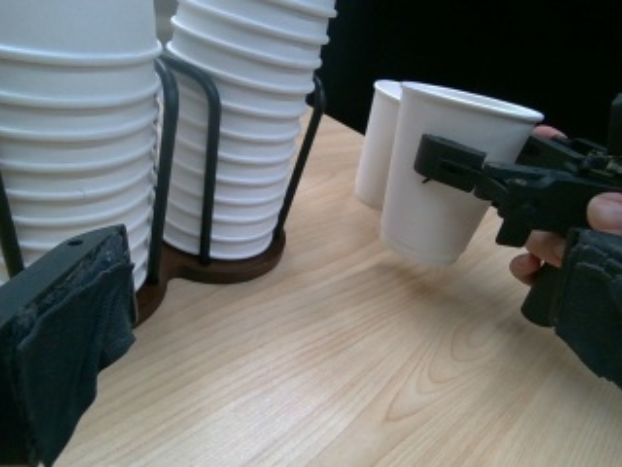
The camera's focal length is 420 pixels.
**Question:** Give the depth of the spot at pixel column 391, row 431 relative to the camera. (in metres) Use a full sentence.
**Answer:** The camera sees the spot at pixel column 391, row 431 at a depth of 0.216 m.

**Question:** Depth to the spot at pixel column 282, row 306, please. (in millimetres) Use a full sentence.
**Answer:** The distance from the camera to the spot at pixel column 282, row 306 is 274 mm.

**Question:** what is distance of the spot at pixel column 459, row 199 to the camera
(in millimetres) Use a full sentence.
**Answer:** The distance from the camera to the spot at pixel column 459, row 199 is 269 mm.

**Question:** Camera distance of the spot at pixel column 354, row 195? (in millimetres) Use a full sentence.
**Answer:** Seen from the camera, the spot at pixel column 354, row 195 lies at a depth of 441 mm.

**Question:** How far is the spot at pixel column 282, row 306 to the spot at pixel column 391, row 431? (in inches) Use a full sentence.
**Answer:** From the spot at pixel column 282, row 306 to the spot at pixel column 391, row 431 it is 3.9 in.

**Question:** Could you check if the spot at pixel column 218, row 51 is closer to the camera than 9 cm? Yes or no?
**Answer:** No.

